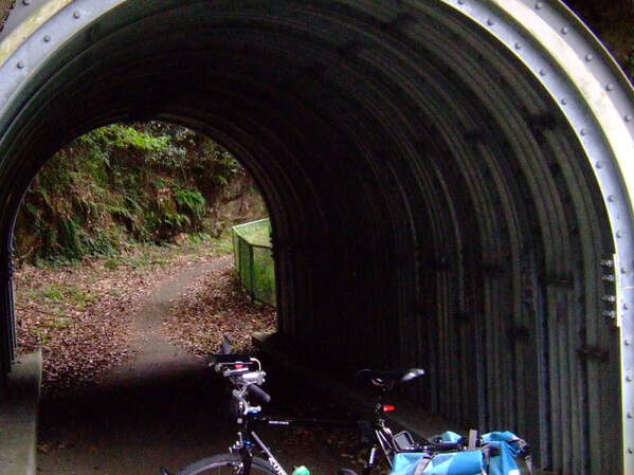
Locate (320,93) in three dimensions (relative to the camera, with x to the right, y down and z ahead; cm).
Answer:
(2, -126, 895)

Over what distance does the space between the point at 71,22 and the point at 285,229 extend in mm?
8469

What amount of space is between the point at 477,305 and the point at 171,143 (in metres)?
24.7

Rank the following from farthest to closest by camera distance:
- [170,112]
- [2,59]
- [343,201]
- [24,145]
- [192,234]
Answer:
[192,234] → [170,112] → [343,201] → [24,145] → [2,59]

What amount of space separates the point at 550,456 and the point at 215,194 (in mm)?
27230

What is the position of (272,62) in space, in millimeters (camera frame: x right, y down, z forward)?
(-402, -1540, 8939)

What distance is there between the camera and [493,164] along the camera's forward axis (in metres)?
6.95

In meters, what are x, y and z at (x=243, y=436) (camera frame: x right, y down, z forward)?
(-0.39, 1.07, 5.32)

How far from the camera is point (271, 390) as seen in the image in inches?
460

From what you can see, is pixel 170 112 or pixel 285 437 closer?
pixel 285 437

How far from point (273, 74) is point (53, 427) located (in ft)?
14.0

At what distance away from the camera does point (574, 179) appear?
617 centimetres

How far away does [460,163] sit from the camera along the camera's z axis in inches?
288

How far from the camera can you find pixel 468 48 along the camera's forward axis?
6.29m

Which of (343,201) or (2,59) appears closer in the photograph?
(2,59)

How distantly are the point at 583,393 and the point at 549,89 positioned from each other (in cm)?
185

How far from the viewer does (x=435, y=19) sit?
6162 mm

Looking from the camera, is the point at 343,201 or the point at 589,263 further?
the point at 343,201

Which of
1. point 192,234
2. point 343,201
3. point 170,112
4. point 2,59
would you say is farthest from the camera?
point 192,234

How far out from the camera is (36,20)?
16.2 ft

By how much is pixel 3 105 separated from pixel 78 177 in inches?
884

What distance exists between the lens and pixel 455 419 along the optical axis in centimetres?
795

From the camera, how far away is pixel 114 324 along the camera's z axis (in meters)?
19.2
